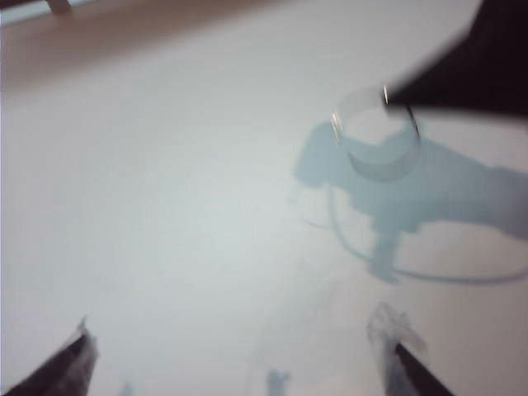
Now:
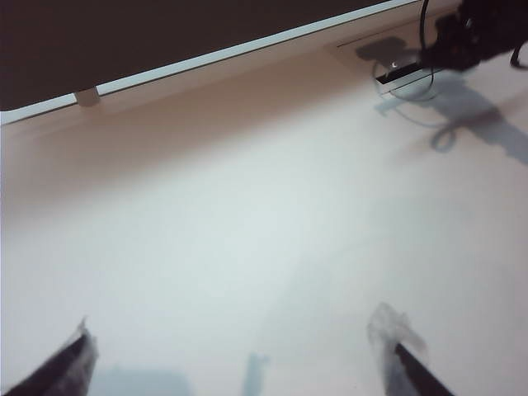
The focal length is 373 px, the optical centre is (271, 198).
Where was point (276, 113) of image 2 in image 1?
[227, 16]
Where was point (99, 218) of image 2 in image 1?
[74, 92]
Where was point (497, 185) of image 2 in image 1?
[416, 59]
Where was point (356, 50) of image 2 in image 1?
out of view
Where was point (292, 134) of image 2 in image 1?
[240, 30]
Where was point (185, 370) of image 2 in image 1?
[145, 183]
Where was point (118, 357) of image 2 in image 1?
[92, 177]
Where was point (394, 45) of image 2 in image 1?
out of view
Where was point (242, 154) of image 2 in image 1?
[196, 46]
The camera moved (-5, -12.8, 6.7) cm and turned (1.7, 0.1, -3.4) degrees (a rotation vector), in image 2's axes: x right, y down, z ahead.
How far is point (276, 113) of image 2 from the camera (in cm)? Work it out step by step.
Same point in image 1: (227, 16)
Lens distortion: small
Corrected for the turn = (227, 16) rotated by (-1.7, -0.1, 3.4) degrees = (237, 27)
Parallax in y = 27 - 113 = -86 px
Pixels from centre = 27 - 198 = -171 px
Depth = (focal length * move down - pixels from centre * move ahead) / parallax = (373 * (-12.8) - (-171) * 6.7) / (-86) = (-4774.4 - (-1145.7)) / (-86) = -3628.7 / (-86) = 42.2 cm
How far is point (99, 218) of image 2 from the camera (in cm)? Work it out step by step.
Same point in image 1: (74, 92)
Lens distortion: small
Corrected for the turn = (74, 92) rotated by (-1.7, -0.1, 3.4) degrees = (81, 92)
Parallax in y = 92 - 218 = -126 px
Pixels from centre = 92 - 198 = -106 px
Depth = (focal length * move down - pixels from centre * move ahead) / parallax = (373 * (-12.8) - (-106) * 6.7) / (-126) = (-4774.4 - (-710.2)) / (-126) = -4064.2 / (-126) = 32.3 cm
